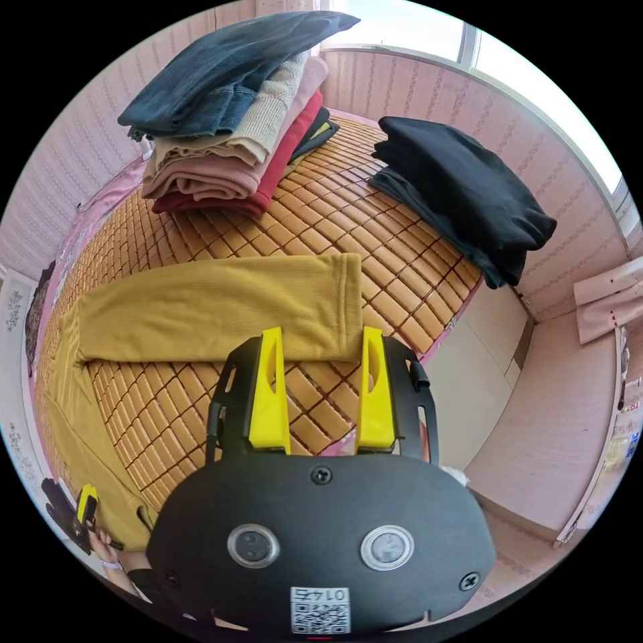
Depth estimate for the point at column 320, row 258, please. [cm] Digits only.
19.7
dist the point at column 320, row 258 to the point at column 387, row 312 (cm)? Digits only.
9.3
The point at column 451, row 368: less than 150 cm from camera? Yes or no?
yes
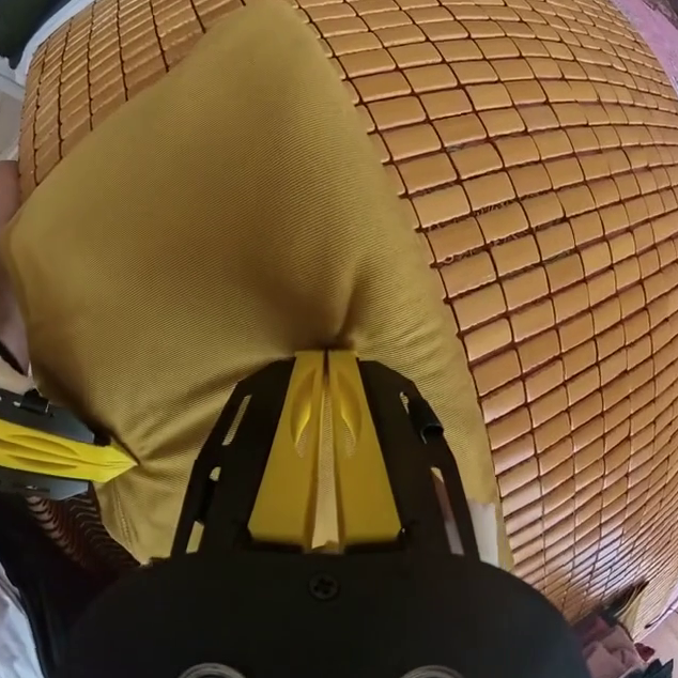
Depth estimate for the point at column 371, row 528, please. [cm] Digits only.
5.8
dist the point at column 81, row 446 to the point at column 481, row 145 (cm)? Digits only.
30.5
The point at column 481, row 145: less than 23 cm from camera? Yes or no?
yes
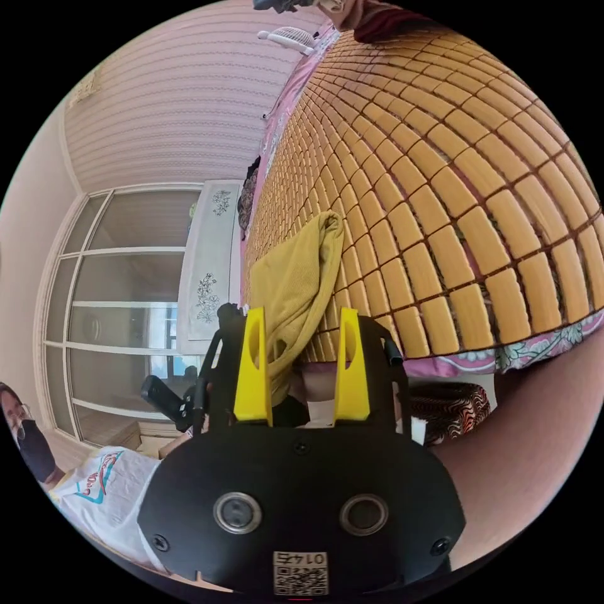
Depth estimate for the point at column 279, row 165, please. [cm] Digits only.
51.4
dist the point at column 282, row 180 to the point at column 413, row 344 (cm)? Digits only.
57.8
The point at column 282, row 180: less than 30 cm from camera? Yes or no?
no
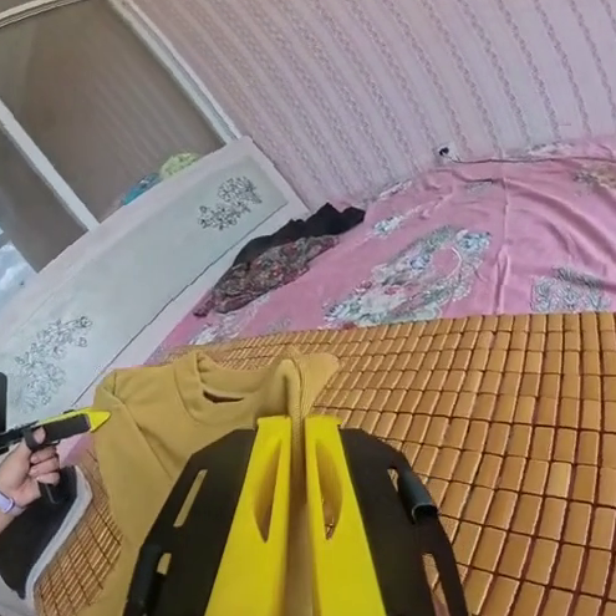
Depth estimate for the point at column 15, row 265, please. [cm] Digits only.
116.9
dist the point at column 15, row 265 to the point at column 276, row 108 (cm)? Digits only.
139.2
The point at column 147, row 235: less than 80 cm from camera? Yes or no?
no
